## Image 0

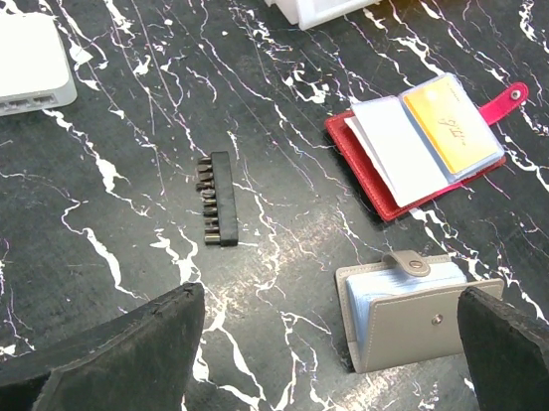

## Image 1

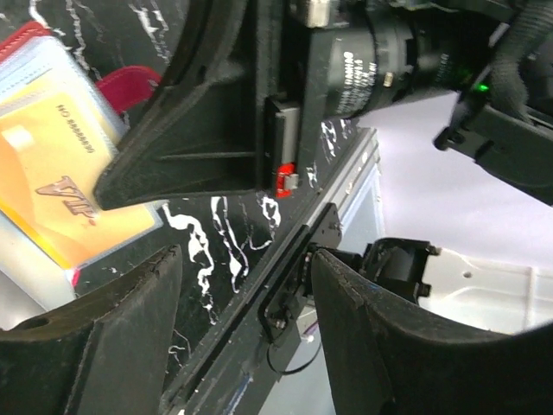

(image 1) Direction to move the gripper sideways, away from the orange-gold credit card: right.
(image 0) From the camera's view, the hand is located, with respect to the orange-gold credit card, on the left.
